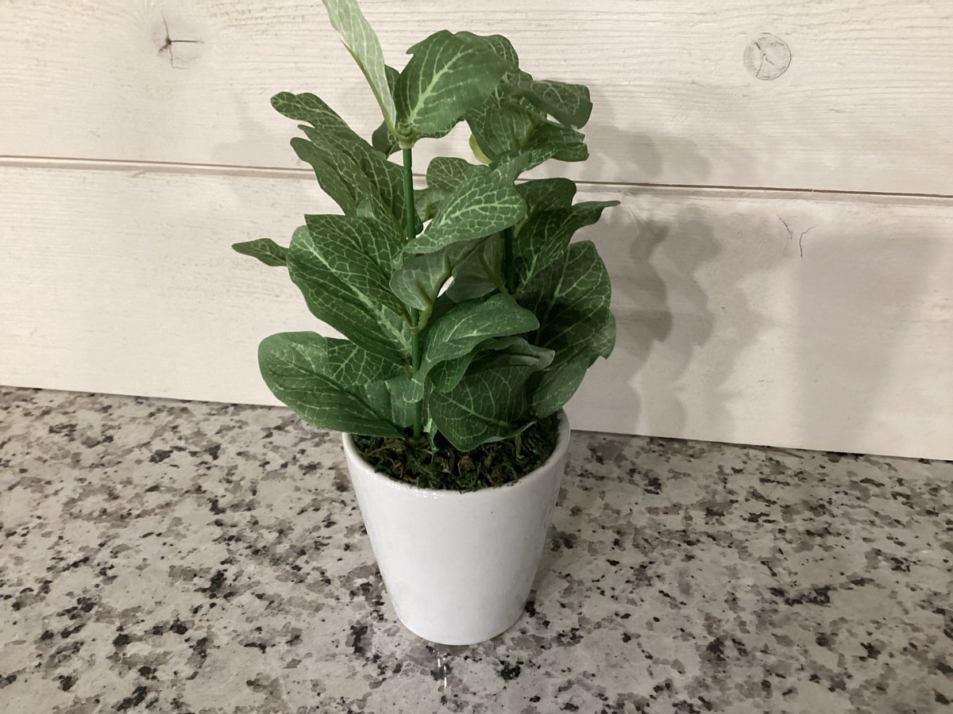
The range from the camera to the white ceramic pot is 426 mm.
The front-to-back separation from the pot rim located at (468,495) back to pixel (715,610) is 68 mm.
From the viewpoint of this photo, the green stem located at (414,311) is 406 mm away.
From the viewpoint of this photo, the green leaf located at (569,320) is 440 mm away.
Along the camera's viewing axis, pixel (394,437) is 433 mm out.
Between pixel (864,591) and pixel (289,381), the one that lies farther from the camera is pixel (864,591).
